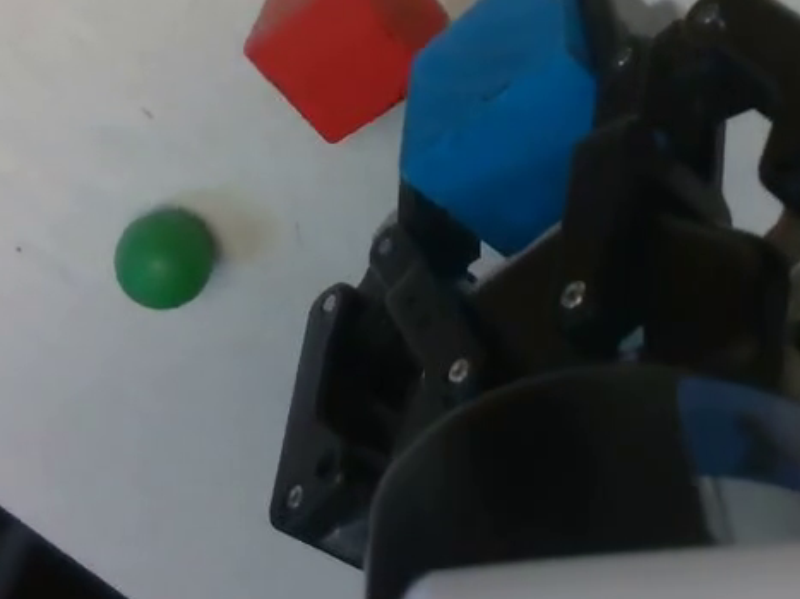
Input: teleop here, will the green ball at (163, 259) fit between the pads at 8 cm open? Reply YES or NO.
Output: YES
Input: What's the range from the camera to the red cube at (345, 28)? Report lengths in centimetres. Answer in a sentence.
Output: The distance from the camera to the red cube at (345, 28) is 34.8 cm.
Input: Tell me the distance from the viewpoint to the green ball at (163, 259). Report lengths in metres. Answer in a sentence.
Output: In camera coordinates, the green ball at (163, 259) has a depth of 0.444 m.
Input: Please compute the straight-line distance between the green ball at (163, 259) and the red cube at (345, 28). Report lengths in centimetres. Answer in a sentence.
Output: The real-world distance between the green ball at (163, 259) and the red cube at (345, 28) is approximately 15.0 cm.
